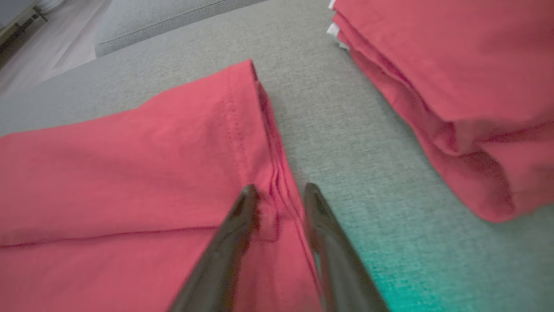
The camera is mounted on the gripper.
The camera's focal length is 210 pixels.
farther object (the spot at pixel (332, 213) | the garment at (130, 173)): the garment at (130, 173)
